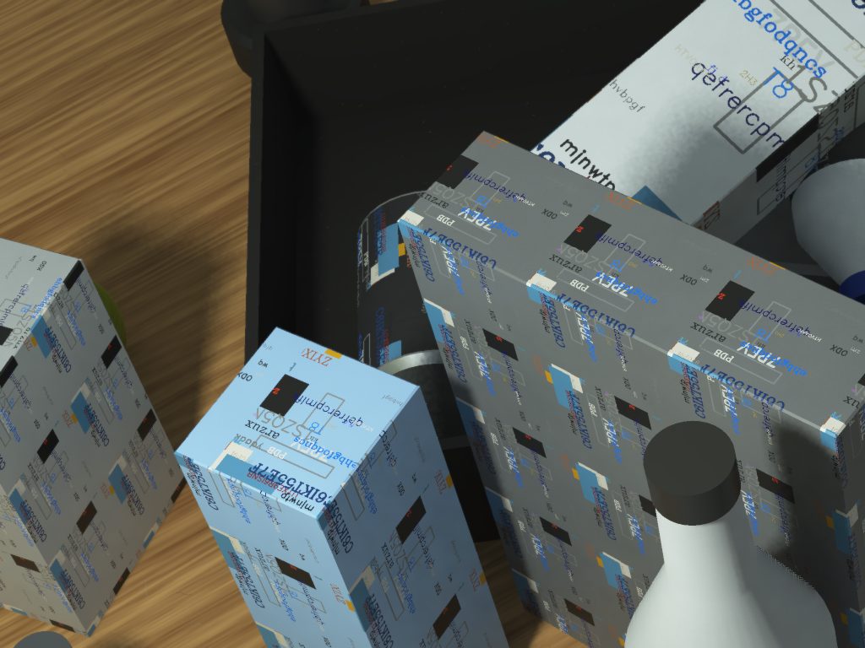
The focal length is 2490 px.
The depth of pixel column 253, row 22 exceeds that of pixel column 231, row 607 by 20.5 cm.
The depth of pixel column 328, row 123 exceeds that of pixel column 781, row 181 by 20.8 cm.
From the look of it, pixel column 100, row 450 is 115.4 cm from the camera.
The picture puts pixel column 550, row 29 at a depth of 132.3 cm.
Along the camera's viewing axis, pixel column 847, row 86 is 112.9 cm out.
